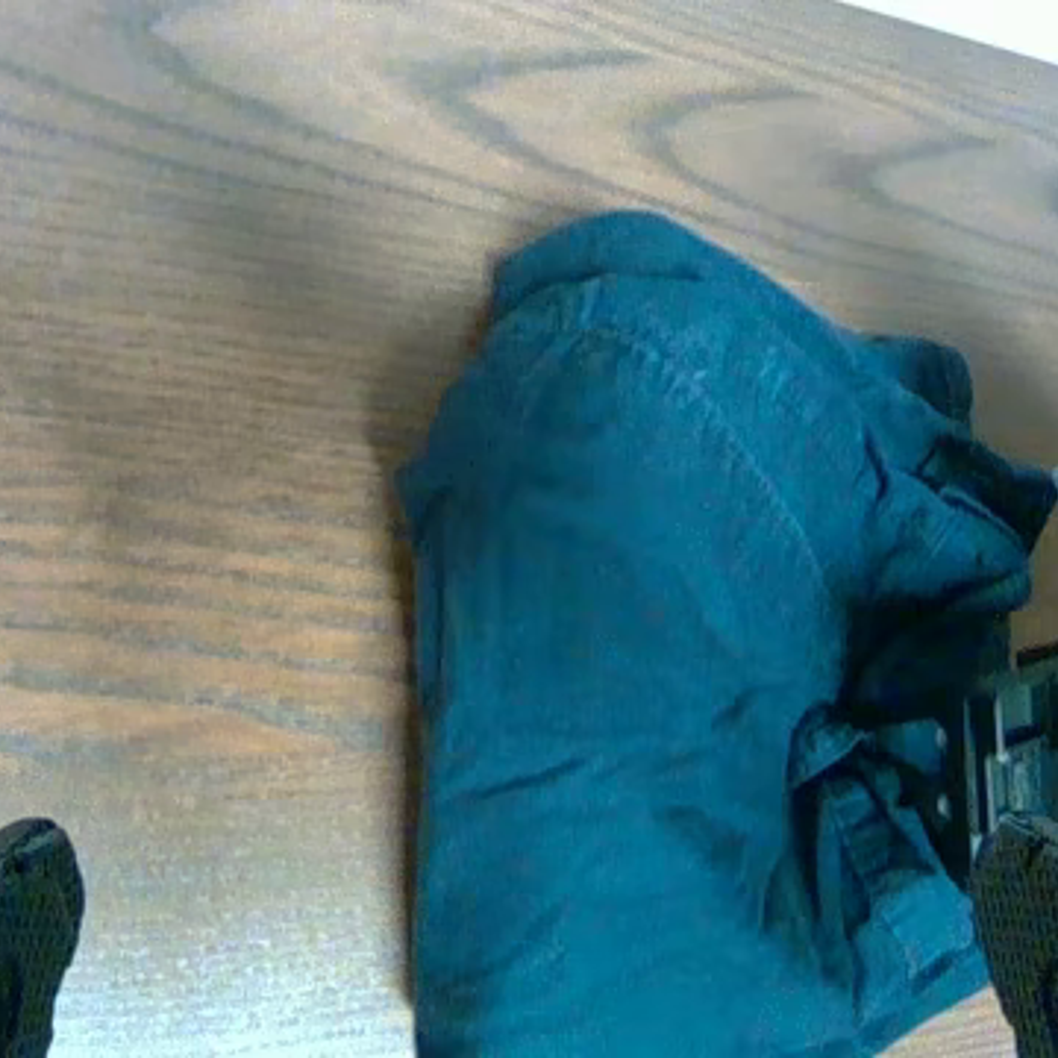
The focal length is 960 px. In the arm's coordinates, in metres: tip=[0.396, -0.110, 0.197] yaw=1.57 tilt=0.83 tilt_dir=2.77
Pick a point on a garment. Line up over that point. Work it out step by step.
Garment: at (721, 527)
Going straight down, the gripper lands at: (260, 838)
Offset right in the picture ≈ 0.127 m
Offset up in the picture ≈ 0.096 m
Picture right, in the arm's axes = (cos(yaw), sin(yaw)) = (cos(1.57), sin(1.57)) = (0.001, 1.000)
Picture up, in the arm's axes = (-sin(yaw), cos(yaw)) = (-1.000, 0.001)
Move = offset right * picture right + offset up * picture up = 0.127 * (0.001, 1.000) + 0.096 * (-1.000, 0.001) = (-0.096, 0.127) m
New position = tip + move = (0.396, -0.110) + (-0.096, 0.127) = (0.300, 0.017) m
Length of the move = sqrt((-0.096)^2 + 0.127^2) = 0.159 m
Already lined up (within 0.02 m)? 0.159 >= 0.02, so no
